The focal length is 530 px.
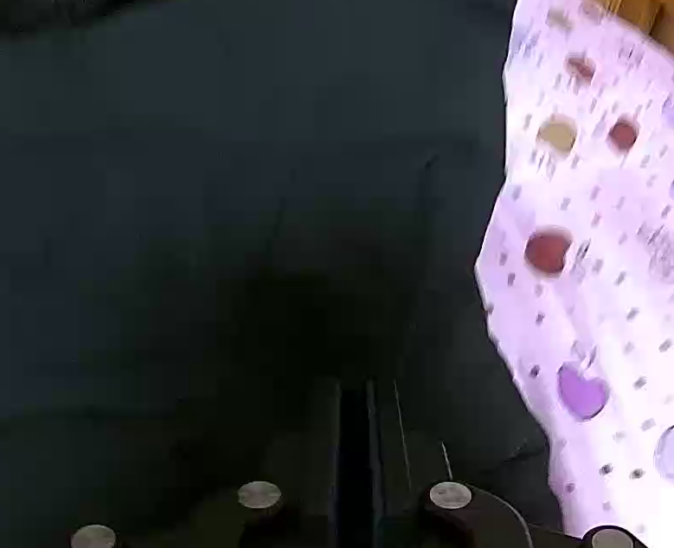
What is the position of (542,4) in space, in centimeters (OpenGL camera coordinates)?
(11.0, 14.3, -24.5)

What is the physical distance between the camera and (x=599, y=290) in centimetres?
16.0

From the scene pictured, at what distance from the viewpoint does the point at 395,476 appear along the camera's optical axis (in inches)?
3.36

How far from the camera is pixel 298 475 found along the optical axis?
0.274 feet

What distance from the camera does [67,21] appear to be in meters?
0.237

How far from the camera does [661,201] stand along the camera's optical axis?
0.179 metres

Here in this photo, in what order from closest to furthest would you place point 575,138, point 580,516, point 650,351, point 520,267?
point 580,516 < point 650,351 < point 520,267 < point 575,138

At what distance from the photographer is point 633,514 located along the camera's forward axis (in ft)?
0.384

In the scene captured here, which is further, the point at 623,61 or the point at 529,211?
the point at 623,61

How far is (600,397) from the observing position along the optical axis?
0.456ft

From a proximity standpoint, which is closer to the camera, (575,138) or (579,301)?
(579,301)

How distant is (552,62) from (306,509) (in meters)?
0.215

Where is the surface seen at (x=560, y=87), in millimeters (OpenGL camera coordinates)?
(96, 80, -205)

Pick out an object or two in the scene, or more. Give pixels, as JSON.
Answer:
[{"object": "jacket", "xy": [81, 208]}]

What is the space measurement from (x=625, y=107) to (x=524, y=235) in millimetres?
94

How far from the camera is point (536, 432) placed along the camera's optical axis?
13.5 centimetres

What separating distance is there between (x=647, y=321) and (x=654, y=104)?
121mm
